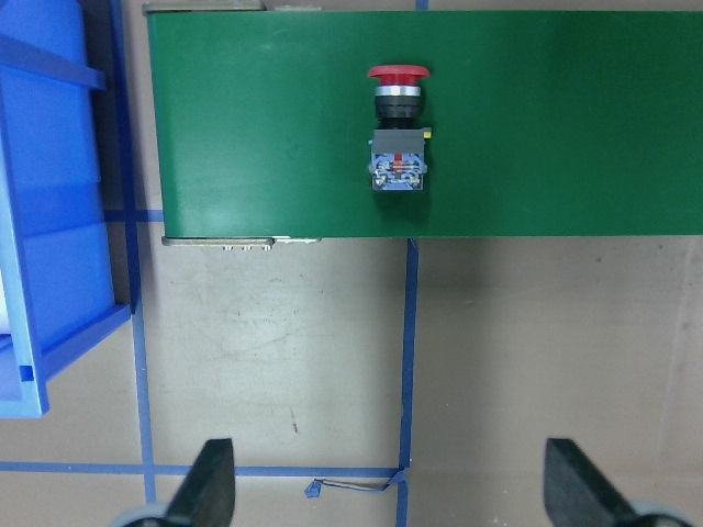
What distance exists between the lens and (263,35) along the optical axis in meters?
0.338

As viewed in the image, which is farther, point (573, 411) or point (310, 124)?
point (573, 411)

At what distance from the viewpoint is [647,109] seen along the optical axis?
1.141 feet

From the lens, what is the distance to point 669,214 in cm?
36.1

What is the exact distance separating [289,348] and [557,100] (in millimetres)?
292

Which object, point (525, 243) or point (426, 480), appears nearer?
point (525, 243)

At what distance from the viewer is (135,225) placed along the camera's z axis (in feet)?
1.421

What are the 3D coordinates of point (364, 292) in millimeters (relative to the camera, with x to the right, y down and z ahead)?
(9, 24, 446)

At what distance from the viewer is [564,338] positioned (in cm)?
45.5

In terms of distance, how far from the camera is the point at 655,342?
1.496 feet

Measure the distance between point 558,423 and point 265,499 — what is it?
0.285m

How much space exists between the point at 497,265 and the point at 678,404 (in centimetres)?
21.9

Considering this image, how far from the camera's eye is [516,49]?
34.0cm

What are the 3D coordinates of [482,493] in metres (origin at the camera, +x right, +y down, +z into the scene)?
(0.122, 0.217, 0.485)

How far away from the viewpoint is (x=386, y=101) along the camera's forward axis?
13.43 inches

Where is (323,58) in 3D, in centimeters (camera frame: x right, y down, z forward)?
(-2.1, -13.9, 34.2)

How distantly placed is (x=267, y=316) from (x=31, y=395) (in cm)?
18.7

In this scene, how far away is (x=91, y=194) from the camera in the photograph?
40.5 cm

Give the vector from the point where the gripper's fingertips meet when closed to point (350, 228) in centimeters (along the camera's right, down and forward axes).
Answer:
(-1.5, -8.4, 20.3)

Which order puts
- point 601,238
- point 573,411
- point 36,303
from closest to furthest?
point 36,303 < point 601,238 < point 573,411

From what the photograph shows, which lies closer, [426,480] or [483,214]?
[483,214]

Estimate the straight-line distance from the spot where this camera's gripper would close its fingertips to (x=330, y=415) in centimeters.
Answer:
32.1

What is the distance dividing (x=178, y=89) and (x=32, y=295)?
0.164m

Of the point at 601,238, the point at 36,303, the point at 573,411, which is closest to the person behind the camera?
the point at 36,303

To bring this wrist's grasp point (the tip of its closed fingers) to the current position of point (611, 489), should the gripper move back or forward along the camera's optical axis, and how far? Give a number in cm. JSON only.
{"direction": "back", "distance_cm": 4.4}

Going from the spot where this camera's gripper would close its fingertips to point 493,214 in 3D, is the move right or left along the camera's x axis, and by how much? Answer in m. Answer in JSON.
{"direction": "right", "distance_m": 0.086}

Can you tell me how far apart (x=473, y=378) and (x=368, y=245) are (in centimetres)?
15.6
